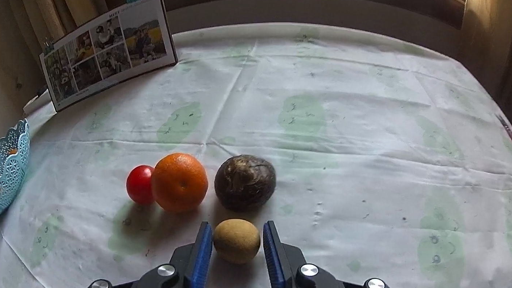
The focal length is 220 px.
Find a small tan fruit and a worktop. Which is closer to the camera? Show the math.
Small tan fruit: pixel (236, 241), depth: about 10.8 cm
Worktop: pixel (349, 135), depth: about 17.6 cm
Depths: 10.8 < 17.6
Closer: small tan fruit
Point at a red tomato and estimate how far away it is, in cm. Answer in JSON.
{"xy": [140, 183], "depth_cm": 15.0}
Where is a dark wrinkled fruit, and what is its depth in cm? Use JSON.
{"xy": [244, 182], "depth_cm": 13.7}
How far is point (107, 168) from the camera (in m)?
0.201
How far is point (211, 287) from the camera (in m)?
0.119
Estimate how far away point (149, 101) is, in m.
0.268
